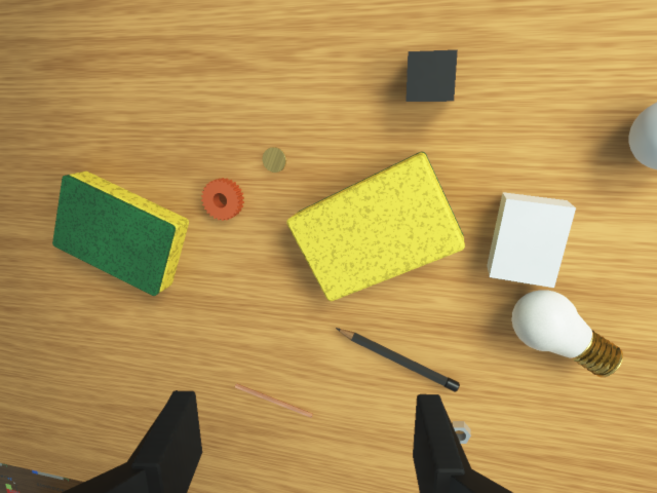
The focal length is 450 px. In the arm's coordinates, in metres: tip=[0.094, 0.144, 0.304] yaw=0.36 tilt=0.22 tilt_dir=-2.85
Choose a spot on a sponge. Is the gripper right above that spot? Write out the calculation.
Sponge: pixel (378, 228)
Where the gripper would land: (389, 232)
Offset right in the picture ~ -0.009 m
Offset up in the picture ~ 0.002 m
Picture right, in the arm's axes = (cos(yaw), sin(yaw)) = (cos(0.36), sin(0.36)) = (0.936, 0.352)
Picture up, in the arm's axes = (-sin(yaw), cos(yaw)) = (-0.352, 0.936)
Move = offset right * picture right + offset up * picture up = -0.009 * (0.936, 0.352) + 0.002 * (-0.352, 0.936) = (-0.009, -0.001) m
New position = tip + move = (0.094, 0.144) + (-0.009, -0.001) = (0.085, 0.143) m
Length of the move = sqrt((-0.009)**2 + (-0.001)**2) = 0.009 m
Lined up (within 0.02 m)? 0.009 < 0.02, so yes
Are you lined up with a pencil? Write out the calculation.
Pencil: pixel (401, 359)
Where the gripper would land: (389, 232)
Offset right in the picture ~ 0.012 m
Offset up in the picture ~ -0.116 m
Picture right, in the arm's axes = (cos(yaw), sin(yaw)) = (cos(0.36), sin(0.36)) = (0.936, 0.352)
Picture up, in the arm's axes = (-sin(yaw), cos(yaw)) = (-0.352, 0.936)
Move = offset right * picture right + offset up * picture up = 0.012 * (0.936, 0.352) + (-0.116) * (-0.352, 0.936) = (0.052, -0.104) m
New position = tip + move = (0.094, 0.144) + (0.052, -0.104) = (0.146, 0.040) m
Length of the move = sqrt(0.052**2 + (-0.104)**2) = 0.116 m
Lined up (within 0.02 m)? 0.116 >= 0.02, so no
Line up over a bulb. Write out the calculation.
Bulb: pixel (564, 332)
Where the gripper would land: (389, 232)
Offset right in the picture ~ 0.120 m
Offset up in the picture ~ -0.057 m
Picture right, in the arm's axes = (cos(yaw), sin(yaw)) = (cos(0.36), sin(0.36)) = (0.936, 0.352)
Picture up, in the arm's axes = (-sin(yaw), cos(yaw)) = (-0.352, 0.936)
Move = offset right * picture right + offset up * picture up = 0.120 * (0.936, 0.352) + (-0.057) * (-0.352, 0.936) = (0.132, -0.011) m
New position = tip + move = (0.094, 0.144) + (0.132, -0.011) = (0.226, 0.133) m
Length of the move = sqrt(0.132**2 + (-0.011)**2) = 0.132 m
Lined up already (within 0.02 m)? 0.132 >= 0.02, so no
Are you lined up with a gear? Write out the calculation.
Gear: pixel (217, 204)
Where the gripper would land: (389, 232)
Offset right in the picture ~ -0.146 m
Offset up in the picture ~ 0.008 m
Picture right, in the arm's axes = (cos(yaw), sin(yaw)) = (cos(0.36), sin(0.36)) = (0.936, 0.352)
Picture up, in the arm's axes = (-sin(yaw), cos(yaw)) = (-0.352, 0.936)
Move = offset right * picture right + offset up * picture up = -0.146 * (0.936, 0.352) + 0.008 * (-0.352, 0.936) = (-0.139, -0.044) m
New position = tip + move = (0.094, 0.144) + (-0.139, -0.044) = (-0.045, 0.100) m
Length of the move = sqrt((-0.139)**2 + (-0.044)**2) = 0.146 m
Lined up (within 0.02 m)? 0.146 >= 0.02, so no
